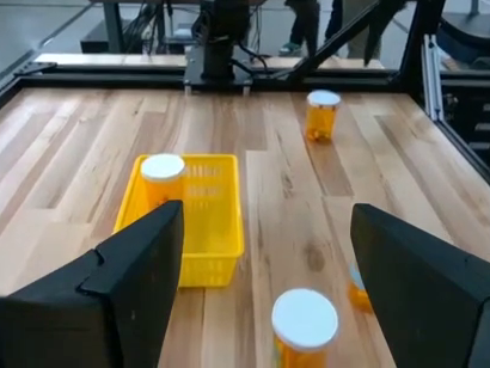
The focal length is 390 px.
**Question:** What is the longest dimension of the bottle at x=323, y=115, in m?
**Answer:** 0.077 m.

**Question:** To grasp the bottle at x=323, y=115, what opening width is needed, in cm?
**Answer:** 4.3 cm.

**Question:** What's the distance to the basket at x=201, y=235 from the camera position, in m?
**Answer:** 0.414 m.

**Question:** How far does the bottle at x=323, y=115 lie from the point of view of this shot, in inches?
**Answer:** 22.3 in.

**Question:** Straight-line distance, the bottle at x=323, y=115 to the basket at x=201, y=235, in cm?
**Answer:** 26.6 cm.

